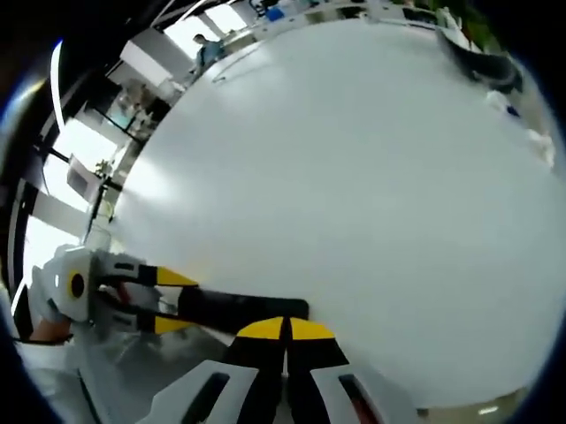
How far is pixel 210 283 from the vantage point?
18.1cm

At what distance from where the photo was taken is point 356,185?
0.15 m

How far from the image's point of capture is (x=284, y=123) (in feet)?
0.72

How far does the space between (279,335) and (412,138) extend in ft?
0.66

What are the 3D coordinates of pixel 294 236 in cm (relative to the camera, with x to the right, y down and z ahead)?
(0.8, 0.7, 15.9)

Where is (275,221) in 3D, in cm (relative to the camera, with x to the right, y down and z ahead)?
(-0.9, -0.6, 17.2)

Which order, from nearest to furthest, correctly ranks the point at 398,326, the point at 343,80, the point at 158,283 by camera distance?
the point at 398,326
the point at 158,283
the point at 343,80

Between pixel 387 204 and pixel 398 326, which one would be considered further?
pixel 387 204

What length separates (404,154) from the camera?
0.14 m

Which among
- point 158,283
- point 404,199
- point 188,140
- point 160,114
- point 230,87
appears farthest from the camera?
point 160,114

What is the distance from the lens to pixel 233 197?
0.21m

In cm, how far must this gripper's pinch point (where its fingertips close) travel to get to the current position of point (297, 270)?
2.8

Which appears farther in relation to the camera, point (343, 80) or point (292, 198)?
point (343, 80)

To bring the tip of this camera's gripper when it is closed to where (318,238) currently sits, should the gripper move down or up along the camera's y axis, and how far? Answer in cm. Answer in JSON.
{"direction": "up", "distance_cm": 4.6}

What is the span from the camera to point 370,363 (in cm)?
9.8

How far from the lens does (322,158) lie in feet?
0.57

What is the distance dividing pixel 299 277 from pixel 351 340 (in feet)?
0.21

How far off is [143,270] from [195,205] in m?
0.12

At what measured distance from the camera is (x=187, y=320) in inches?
6.36

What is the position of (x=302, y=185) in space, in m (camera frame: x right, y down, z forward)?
(0.017, -0.040, 0.173)

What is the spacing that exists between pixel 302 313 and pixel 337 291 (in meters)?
0.03

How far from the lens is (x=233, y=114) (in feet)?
0.98

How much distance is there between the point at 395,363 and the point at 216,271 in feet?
0.61

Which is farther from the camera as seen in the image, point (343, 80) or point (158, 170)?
point (158, 170)

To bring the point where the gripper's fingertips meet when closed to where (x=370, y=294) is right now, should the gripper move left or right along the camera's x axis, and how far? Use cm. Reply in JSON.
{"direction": "right", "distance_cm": 4.9}

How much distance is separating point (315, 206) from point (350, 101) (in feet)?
0.51

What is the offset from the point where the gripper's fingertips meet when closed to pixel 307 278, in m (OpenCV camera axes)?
(0.006, -0.015, 0.014)
